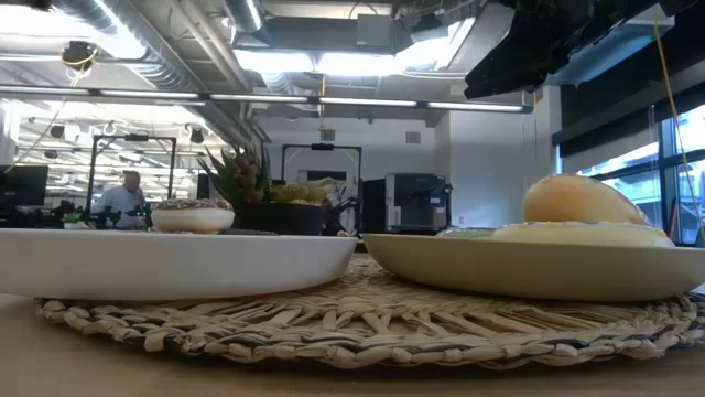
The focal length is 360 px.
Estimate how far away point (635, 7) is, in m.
0.339
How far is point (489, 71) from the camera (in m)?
0.359
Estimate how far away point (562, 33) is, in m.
0.320
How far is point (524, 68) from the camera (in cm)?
34.7
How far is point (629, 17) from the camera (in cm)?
34.7
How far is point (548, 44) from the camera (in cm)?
32.2
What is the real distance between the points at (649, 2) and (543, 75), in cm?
10.8
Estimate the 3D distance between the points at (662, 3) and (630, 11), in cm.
5.3
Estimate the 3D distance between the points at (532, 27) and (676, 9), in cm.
15.6
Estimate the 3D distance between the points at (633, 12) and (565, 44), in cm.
10.8
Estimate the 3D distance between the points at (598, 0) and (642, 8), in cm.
4.7
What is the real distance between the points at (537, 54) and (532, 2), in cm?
7.9
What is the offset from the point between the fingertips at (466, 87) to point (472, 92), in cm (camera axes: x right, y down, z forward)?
1.2, -0.1, 1.8
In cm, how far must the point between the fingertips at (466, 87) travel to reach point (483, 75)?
3.3
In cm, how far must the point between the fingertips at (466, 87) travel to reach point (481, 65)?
3.5
